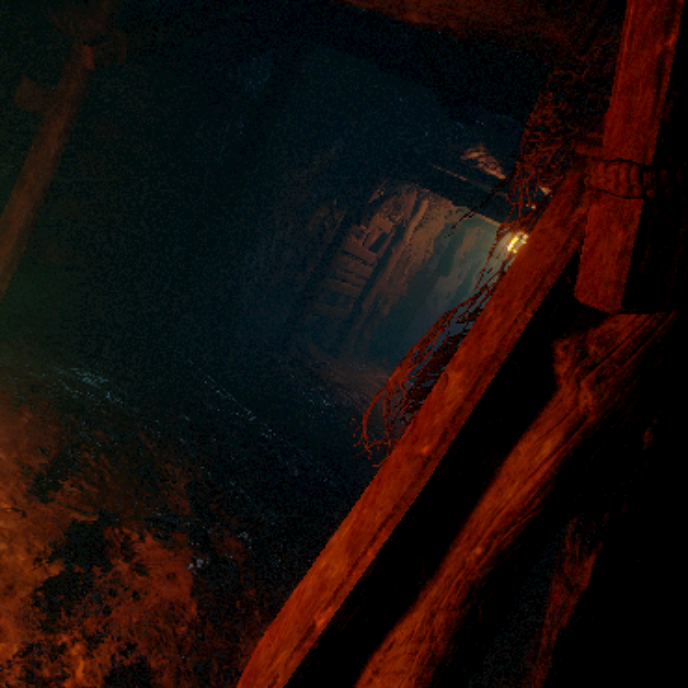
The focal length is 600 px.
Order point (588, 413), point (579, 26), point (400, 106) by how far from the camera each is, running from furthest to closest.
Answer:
1. point (400, 106)
2. point (579, 26)
3. point (588, 413)

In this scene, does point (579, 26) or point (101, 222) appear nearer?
point (579, 26)

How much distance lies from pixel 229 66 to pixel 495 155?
15.0 ft

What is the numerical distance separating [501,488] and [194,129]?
6.09 metres

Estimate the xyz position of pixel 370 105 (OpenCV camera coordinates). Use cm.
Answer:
(34, -348, 868)

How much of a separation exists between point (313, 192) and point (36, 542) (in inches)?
291

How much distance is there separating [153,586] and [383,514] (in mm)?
2418

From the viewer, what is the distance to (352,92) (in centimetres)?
852

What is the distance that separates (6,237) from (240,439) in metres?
3.08

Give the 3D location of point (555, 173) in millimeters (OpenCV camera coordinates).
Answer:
(607, -506, 1854)

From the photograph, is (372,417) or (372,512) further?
(372,417)

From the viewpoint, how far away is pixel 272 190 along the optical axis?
851 centimetres

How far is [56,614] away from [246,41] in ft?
18.5

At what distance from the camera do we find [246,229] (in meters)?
8.38

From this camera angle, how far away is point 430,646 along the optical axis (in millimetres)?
1752

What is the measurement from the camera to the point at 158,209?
6538mm

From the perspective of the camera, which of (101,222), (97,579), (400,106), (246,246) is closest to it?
(97,579)

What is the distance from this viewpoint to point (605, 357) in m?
1.64

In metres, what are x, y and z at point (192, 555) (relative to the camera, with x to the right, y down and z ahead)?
(-1.05, 1.43, 3.97)

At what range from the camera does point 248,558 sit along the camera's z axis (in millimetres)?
4223

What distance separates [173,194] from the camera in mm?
6607

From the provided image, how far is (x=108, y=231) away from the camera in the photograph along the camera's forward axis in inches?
256

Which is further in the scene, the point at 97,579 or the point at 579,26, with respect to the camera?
the point at 97,579
